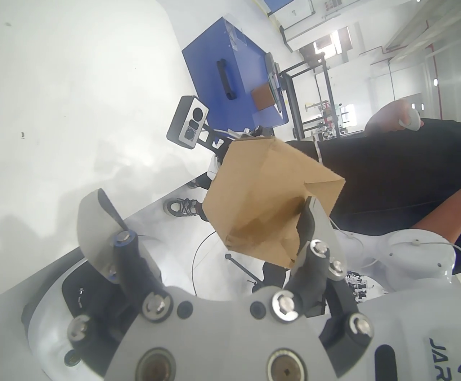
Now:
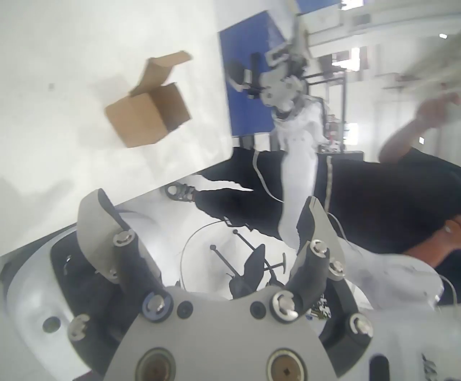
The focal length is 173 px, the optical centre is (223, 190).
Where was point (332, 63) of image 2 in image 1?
[315, 52]
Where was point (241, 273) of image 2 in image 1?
[261, 278]
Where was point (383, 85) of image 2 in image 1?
[370, 61]
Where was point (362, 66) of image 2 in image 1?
[344, 47]
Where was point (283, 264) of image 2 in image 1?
hidden
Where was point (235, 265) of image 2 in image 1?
[253, 271]
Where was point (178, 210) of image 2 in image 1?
[185, 226]
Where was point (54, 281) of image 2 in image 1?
[69, 314]
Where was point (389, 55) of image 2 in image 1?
[370, 31]
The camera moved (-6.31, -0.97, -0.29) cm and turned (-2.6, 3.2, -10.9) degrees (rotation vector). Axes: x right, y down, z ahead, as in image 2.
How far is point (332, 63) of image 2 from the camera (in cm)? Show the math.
Same point in image 1: (315, 52)
Lens distortion: too large to triangulate
Depth by eye: about 525.5 cm
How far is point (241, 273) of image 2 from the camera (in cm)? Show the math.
Same point in image 1: (261, 278)
Lens distortion: small
Without the rotation = (261, 278) rotated by (2.6, -3.2, 10.9) degrees = (234, 272)
Disparity in x = 234 - 241 = -7 px, too small to triangulate
Depth by eye: about 226.1 cm
